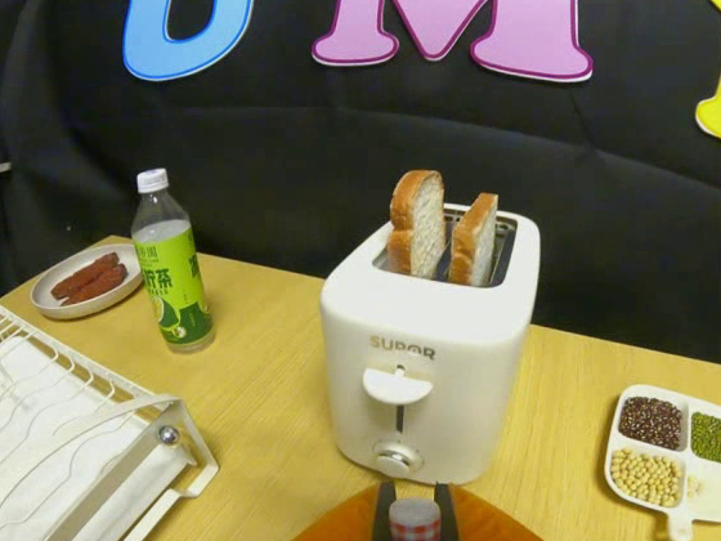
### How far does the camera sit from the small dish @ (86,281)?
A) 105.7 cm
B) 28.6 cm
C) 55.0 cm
C) 55.0 cm

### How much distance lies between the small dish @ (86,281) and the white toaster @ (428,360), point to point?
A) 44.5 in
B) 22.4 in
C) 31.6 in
B) 22.4 in

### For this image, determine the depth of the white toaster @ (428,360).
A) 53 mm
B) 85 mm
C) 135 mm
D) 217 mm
D) 217 mm

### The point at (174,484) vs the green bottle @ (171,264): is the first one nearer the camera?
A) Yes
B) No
A) Yes

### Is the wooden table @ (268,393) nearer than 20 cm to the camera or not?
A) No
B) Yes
A) No

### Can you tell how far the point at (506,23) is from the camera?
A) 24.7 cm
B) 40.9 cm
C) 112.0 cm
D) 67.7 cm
B) 40.9 cm

